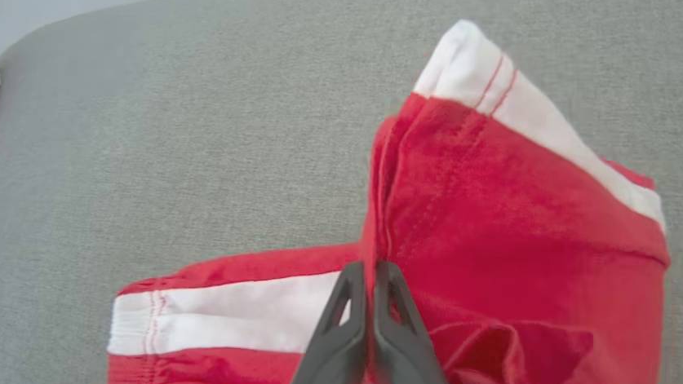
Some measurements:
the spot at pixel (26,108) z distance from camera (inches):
15
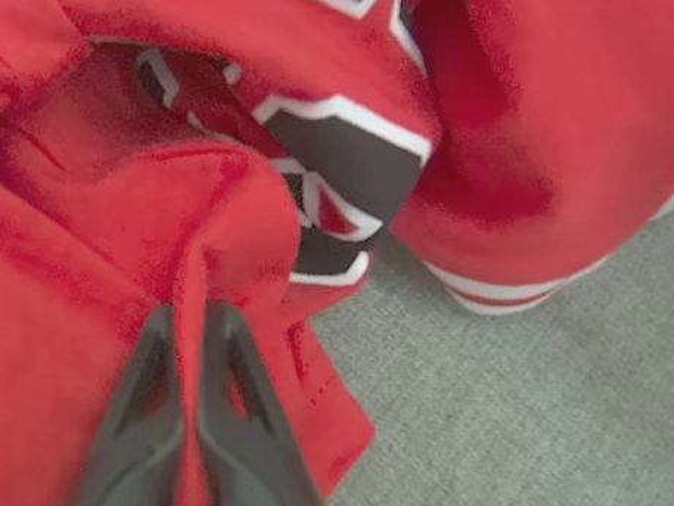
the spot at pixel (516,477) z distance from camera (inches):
6
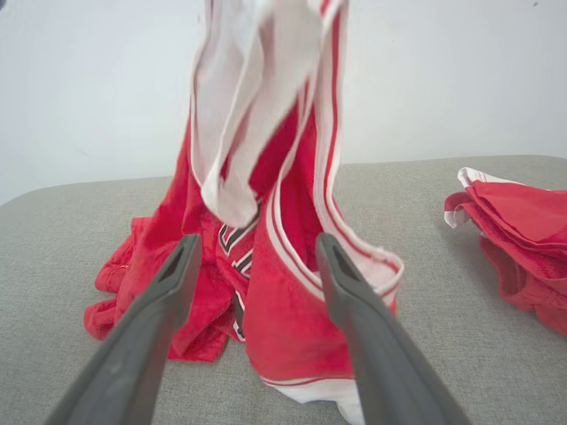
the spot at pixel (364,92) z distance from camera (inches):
21
